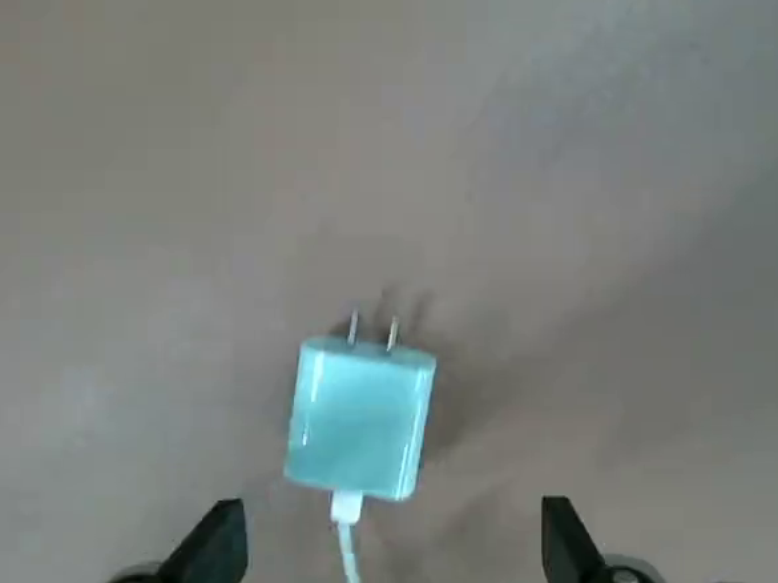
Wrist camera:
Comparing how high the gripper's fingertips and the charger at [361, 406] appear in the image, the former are lower.
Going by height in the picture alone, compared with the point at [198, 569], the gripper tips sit higher.
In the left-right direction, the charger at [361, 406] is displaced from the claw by 1.1 cm left.
